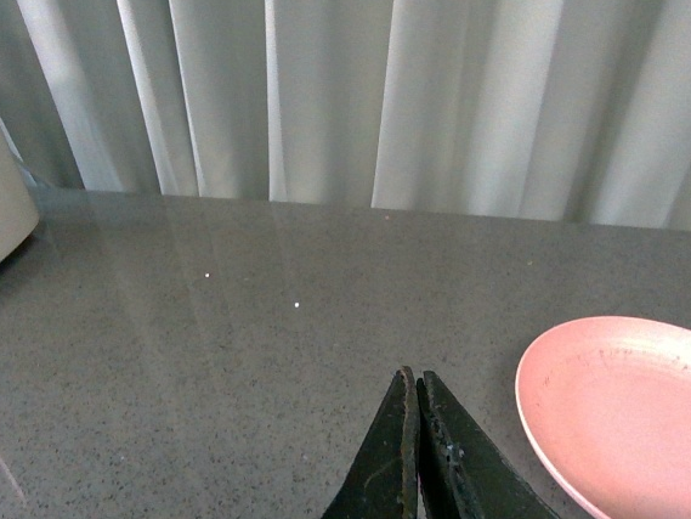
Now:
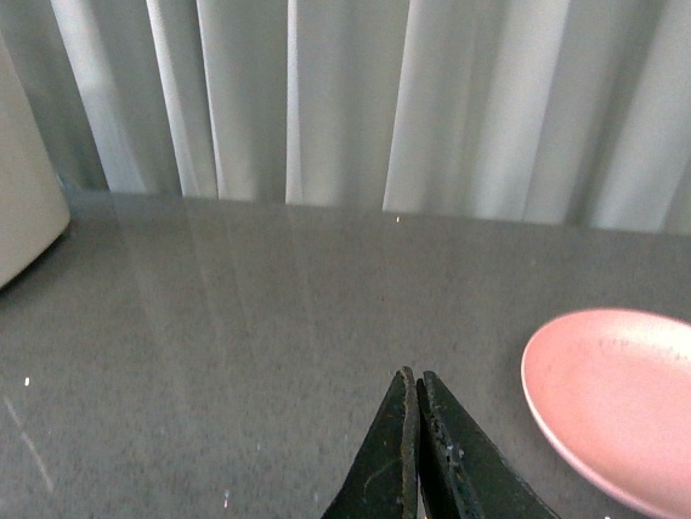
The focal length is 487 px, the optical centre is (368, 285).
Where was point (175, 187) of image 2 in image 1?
[153, 185]
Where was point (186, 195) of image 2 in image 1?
[165, 193]
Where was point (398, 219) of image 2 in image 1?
[388, 216]
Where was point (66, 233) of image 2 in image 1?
[34, 236]
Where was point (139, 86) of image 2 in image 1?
[111, 79]
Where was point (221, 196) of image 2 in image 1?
[201, 194]
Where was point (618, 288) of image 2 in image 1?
[620, 290]
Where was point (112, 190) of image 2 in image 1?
[87, 188]
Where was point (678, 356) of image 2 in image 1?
[686, 367]
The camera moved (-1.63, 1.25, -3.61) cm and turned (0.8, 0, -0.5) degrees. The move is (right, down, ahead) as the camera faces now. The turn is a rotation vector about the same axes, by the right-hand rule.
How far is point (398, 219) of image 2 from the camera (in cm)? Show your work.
Same point in image 1: (388, 216)
Lens distortion: small
With the camera's turn undone = (388, 216) rotated by (-0.8, 0, 0.5) degrees = (389, 223)
Parallax in x = 389 - 398 = -9 px, too small to triangulate
Depth by eye: about 71.7 cm
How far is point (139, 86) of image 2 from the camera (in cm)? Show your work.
Same point in image 1: (111, 79)
Lens distortion: small
With the camera's turn undone = (111, 79) rotated by (-0.8, 0, 0.5) degrees = (114, 85)
Parallax in x = 114 - 139 = -25 px
Pixels from centre = 114 - 368 = -254 px
Depth = (focal length * move right - pixels from centre * move ahead) / parallax = (487 * (-1.63) - (-254) * (-3.61)) / (-25) = (-793.81 - 916.94) / (-25) = -1710.75 / (-25) = 68.4 cm
